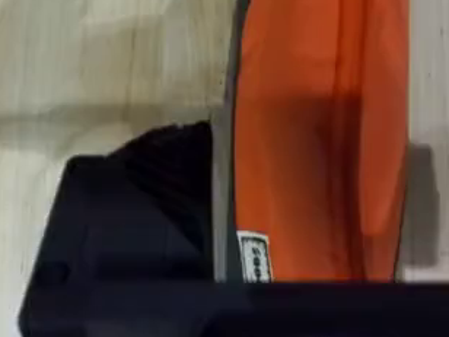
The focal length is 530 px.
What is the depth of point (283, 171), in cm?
21.7
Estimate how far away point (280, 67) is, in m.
0.223
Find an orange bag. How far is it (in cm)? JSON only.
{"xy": [321, 91], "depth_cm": 20.8}
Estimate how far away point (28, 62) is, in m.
0.295
